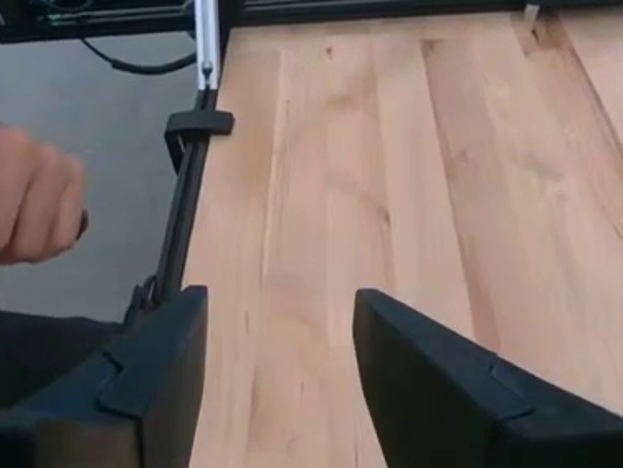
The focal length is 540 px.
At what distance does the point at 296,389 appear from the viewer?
0.34 m

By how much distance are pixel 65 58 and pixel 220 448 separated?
7.014 ft

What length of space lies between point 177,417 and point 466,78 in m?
0.50

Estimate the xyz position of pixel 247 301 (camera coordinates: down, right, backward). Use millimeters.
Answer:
(47, -46, -374)

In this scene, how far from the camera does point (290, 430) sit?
320 mm

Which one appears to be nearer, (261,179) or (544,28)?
(261,179)

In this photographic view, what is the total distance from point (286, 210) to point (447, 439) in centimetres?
35.6

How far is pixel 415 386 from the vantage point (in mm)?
82

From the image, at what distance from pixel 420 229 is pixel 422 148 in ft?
0.29

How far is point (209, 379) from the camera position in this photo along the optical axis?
339mm

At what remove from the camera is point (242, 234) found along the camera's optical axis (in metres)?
0.41

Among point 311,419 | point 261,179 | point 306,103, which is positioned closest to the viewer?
point 311,419

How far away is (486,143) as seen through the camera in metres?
0.46

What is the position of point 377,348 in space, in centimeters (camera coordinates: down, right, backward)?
(2.0, 1.1, -9.6)

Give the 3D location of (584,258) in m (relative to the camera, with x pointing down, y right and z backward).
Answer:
(0.016, 0.183, -0.391)

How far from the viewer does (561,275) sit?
1.258ft

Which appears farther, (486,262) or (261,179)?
(261,179)

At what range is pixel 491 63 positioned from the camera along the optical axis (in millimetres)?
529

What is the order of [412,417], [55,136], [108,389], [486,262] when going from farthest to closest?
[55,136]
[486,262]
[412,417]
[108,389]

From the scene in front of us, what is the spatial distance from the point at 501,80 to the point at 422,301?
253mm

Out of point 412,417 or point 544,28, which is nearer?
point 412,417

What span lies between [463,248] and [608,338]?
10.1 centimetres

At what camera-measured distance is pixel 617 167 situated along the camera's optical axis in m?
0.44
